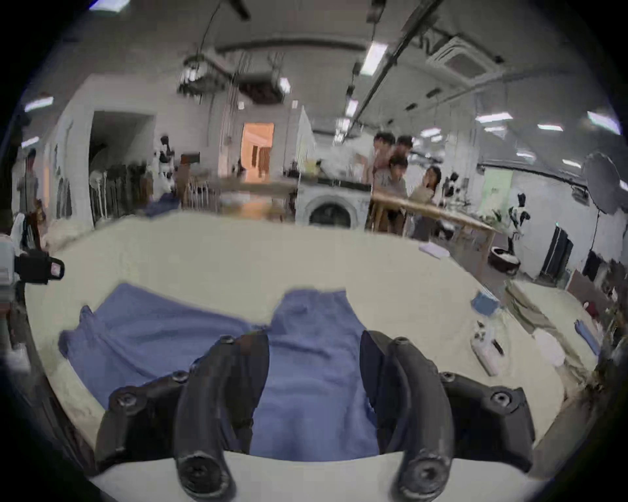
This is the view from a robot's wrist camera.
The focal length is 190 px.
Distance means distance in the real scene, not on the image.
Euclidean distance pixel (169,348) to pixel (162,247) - 46.8 cm
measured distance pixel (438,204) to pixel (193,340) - 258.6 cm
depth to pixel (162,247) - 53.6 cm
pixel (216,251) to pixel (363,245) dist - 60.6 cm
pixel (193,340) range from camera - 26.3 cm
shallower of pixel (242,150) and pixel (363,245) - Pixel (363,245)
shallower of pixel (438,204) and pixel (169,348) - Pixel (169,348)
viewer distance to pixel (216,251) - 58.3 cm
